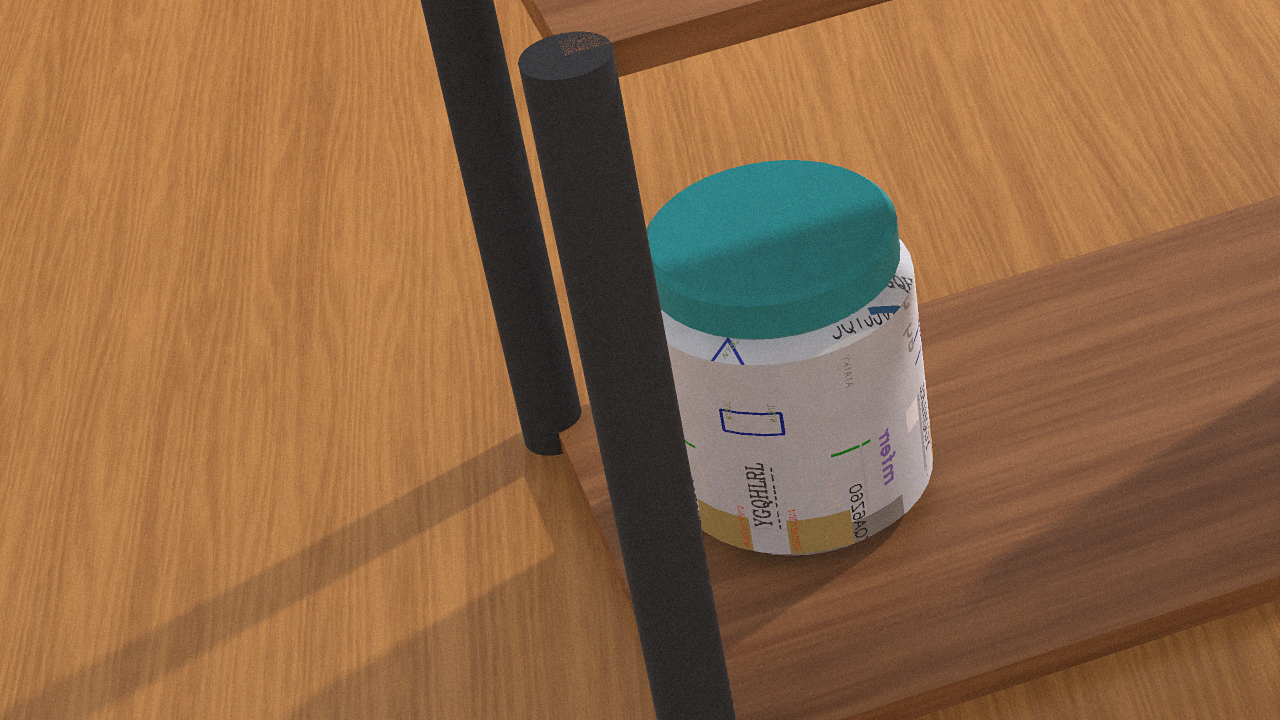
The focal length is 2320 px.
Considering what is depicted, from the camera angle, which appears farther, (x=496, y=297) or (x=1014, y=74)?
(x=1014, y=74)

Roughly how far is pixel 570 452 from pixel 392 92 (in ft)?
0.939

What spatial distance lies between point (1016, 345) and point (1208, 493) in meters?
0.097

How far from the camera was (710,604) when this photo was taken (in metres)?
0.596

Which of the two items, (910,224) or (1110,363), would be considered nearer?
(1110,363)

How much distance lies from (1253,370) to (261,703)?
1.069 ft

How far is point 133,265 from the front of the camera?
2.980 ft

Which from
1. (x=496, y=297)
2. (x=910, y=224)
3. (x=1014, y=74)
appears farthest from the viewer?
(x=1014, y=74)

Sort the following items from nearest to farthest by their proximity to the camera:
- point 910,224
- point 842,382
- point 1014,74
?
point 842,382 < point 910,224 < point 1014,74

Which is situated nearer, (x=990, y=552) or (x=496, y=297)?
(x=990, y=552)

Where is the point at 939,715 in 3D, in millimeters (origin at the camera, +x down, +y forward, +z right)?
(99, 649, 84)

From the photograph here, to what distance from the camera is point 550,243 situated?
87.5 cm

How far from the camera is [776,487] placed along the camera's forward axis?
2.215 feet

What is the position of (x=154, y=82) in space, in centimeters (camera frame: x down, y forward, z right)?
(-12.3, 103.0, -21.5)

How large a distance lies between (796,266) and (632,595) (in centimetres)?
11.3

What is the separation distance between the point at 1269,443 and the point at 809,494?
0.146 m

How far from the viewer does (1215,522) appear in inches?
26.83

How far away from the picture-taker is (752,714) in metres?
0.648

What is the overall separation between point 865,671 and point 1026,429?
115mm

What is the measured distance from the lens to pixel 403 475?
774 millimetres

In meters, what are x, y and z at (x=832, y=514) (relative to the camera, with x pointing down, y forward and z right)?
(0.045, 0.682, 0.057)

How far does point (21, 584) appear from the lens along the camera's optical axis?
29.88 inches

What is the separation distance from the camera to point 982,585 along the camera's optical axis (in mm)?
675
